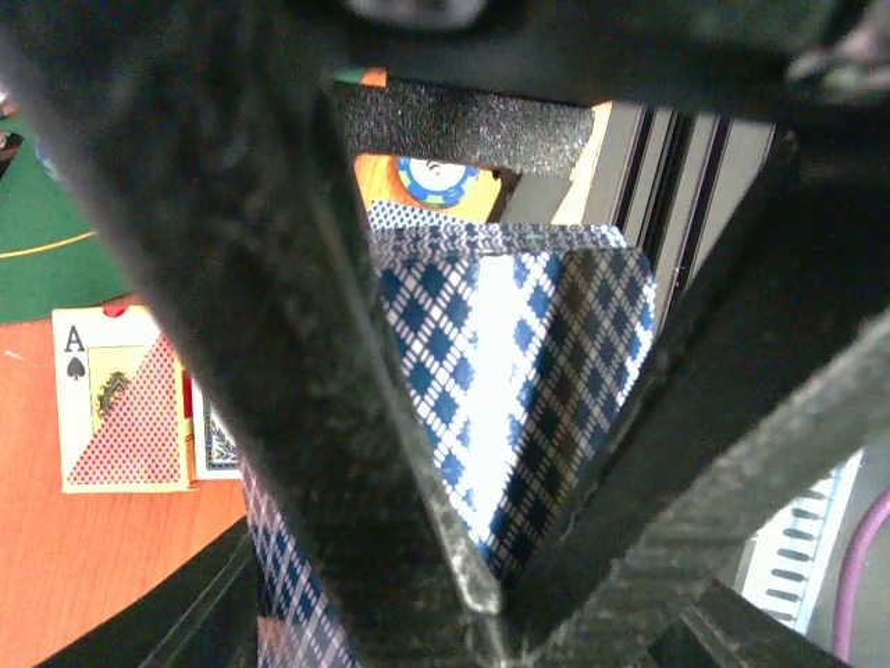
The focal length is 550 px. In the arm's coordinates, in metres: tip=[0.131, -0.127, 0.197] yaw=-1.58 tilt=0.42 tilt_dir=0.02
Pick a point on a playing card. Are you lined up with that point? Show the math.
Playing card: at (125, 430)
Going straight down, the gripper lands at: (449, 397)
Offset right in the image: about -0.159 m
Offset up in the image: about -0.014 m
Image right, in the arm's axes = (cos(yaw), sin(yaw)) = (cos(-1.58), sin(-1.58)) = (-0.009, -1.000)
Image up, in the arm's axes = (-sin(yaw), cos(yaw)) = (1.000, -0.009)
Move = offset right * image right + offset up * image up = -0.159 * (-0.009, -1.000) + (-0.014) * (1.000, -0.009) = (-0.013, 0.159) m
New position = tip + move = (0.131, -0.127) + (-0.013, 0.159) = (0.118, 0.032) m
Length of the move = sqrt((-0.013)^2 + 0.159^2) = 0.160 m
Lined up (within 0.02 m)? 0.160 >= 0.02, so no
